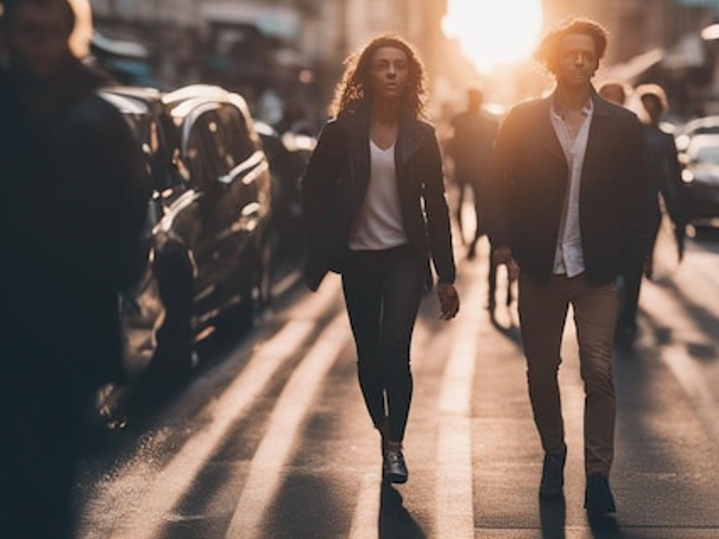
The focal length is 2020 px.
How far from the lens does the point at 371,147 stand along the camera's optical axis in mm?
8025

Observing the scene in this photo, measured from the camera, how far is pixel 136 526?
7.55 m

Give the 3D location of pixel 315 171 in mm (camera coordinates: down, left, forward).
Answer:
(-395, 177, 8131)

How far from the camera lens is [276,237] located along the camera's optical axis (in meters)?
19.5

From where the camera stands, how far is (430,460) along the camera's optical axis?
9.06 meters

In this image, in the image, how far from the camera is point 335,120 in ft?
26.5

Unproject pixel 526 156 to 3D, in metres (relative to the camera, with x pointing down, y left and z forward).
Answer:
(-0.43, -0.64, 7.74)

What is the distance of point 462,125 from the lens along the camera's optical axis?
18.2 meters

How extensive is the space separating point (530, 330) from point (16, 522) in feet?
10.7

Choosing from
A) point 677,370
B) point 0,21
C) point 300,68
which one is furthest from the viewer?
point 300,68

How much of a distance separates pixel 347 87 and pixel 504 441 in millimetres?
2169

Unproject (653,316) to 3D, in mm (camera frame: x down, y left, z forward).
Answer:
(370, -2298, 15767)

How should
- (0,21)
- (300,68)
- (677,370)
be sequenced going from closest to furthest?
1. (0,21)
2. (677,370)
3. (300,68)

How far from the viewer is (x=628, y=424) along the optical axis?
10.1m

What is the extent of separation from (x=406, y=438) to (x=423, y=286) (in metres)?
1.76

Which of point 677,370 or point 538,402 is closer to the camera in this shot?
point 538,402

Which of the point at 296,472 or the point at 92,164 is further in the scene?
the point at 296,472

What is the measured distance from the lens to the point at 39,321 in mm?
4899

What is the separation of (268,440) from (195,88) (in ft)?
16.5

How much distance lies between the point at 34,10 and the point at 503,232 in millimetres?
3349

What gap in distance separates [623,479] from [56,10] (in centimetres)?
445

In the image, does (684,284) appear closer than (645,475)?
No

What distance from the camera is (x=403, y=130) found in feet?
26.4
